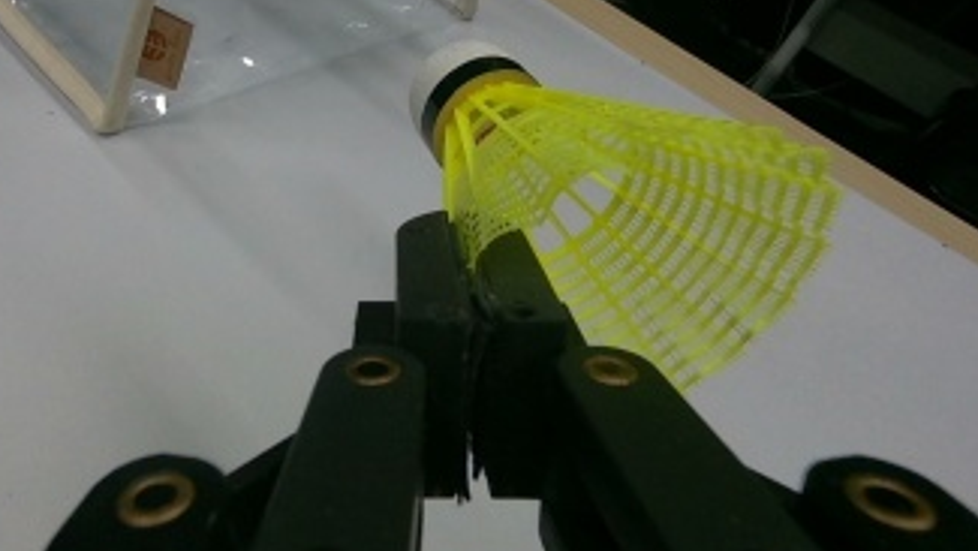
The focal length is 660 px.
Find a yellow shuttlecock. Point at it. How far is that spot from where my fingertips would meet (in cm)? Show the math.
Where the fingertips would meet: pixel (451, 266), depth ≈ 11.2 cm
Yellow shuttlecock: pixel (669, 206), depth ≈ 11.5 cm
Ahead = object depth - fingertip depth = 11.5 - 11.2 = 0.3 cm
Right of the fingertips ≈ 3.9 cm
Down from the fingertips ≈ -1.0 cm
Total distance = sqrt(ahead^2 + right^2 + down^2) = sqrt(0.3^2 + 3.9^2 + (-1.0)^2) = 4.0 cm
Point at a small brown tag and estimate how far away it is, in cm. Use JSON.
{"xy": [167, 40], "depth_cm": 27.1}
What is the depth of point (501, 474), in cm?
8.1
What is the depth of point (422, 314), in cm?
7.8
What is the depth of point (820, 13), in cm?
136.6
